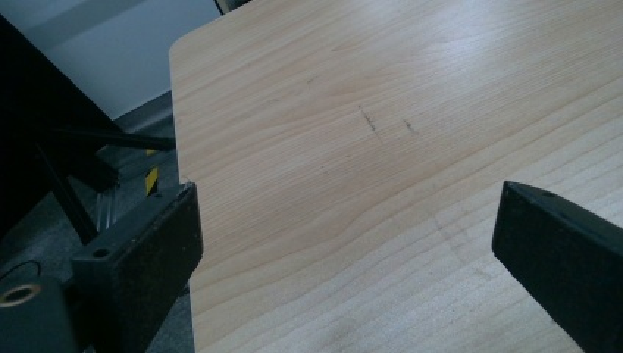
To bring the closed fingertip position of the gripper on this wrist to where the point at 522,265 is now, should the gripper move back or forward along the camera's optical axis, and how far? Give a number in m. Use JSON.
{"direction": "back", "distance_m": 0.028}

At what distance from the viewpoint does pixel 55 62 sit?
113.8 centimetres

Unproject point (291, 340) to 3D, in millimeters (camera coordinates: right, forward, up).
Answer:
(-10, 159, -82)

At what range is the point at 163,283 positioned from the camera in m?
0.075

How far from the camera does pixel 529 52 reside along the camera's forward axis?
21.7 cm

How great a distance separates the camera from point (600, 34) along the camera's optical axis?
20.7 cm

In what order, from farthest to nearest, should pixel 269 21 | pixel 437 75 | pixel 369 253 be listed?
pixel 269 21
pixel 437 75
pixel 369 253

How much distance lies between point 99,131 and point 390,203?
47.90 inches

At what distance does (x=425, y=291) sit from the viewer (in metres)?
0.153

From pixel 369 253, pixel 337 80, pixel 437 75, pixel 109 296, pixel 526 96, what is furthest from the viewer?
pixel 337 80

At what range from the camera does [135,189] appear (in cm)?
117.9

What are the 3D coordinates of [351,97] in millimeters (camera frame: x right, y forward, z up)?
(31, 244, 60)

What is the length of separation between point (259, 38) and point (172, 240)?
0.307 m

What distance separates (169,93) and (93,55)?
0.293m

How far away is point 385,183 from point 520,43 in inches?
5.73

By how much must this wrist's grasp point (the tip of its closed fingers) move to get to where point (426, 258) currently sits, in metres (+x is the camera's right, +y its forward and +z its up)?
(0.049, 0.048, -0.034)

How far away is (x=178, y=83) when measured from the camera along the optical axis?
337mm

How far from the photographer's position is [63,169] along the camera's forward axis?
1081mm

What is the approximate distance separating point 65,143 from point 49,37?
0.380m

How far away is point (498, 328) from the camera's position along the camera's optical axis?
135 millimetres

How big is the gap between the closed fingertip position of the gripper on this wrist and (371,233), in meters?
0.073

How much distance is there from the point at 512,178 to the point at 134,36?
1.366 meters

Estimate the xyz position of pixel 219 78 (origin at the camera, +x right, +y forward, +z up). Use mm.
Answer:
(-92, 317, 98)

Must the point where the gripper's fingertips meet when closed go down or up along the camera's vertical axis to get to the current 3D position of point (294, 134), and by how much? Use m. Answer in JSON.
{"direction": "up", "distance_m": 0.039}

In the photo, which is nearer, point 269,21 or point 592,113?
point 592,113

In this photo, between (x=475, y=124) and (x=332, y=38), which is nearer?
(x=475, y=124)

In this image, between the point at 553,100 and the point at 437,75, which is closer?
the point at 553,100
